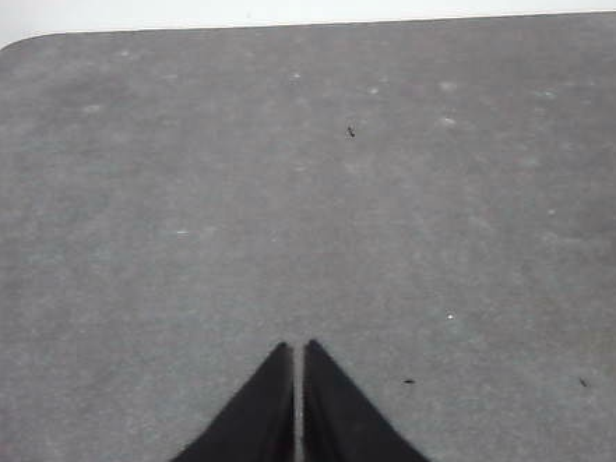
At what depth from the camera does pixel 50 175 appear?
1.410ft

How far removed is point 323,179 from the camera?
0.42m

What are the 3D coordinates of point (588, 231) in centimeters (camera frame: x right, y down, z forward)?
(15.9, 0.0, 36.3)

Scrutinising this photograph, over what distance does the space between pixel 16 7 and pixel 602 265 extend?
2.063ft

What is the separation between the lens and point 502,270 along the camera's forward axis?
0.34 metres

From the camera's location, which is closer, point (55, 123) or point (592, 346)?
point (592, 346)

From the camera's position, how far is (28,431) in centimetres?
25.7

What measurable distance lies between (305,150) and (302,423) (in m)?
0.24

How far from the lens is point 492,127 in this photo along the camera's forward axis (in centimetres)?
47.5

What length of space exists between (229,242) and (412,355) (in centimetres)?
12.8

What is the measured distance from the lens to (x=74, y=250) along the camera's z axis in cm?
35.8

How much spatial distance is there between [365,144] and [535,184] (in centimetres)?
12.0

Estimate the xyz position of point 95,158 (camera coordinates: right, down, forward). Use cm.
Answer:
(-15.2, -5.2, 45.0)

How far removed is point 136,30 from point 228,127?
0.933ft

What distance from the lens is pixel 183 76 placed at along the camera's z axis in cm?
58.0

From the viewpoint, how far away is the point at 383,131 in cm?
47.5

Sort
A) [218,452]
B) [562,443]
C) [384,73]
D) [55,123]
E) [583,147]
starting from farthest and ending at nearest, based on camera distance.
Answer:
[384,73], [55,123], [583,147], [562,443], [218,452]

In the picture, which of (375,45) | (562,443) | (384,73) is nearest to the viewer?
(562,443)

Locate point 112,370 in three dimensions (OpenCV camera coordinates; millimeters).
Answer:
(-87, 62, 283)

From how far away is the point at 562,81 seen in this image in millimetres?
547

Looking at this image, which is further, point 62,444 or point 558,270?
point 558,270

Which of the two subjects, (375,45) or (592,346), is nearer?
(592,346)

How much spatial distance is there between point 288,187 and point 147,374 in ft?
0.56
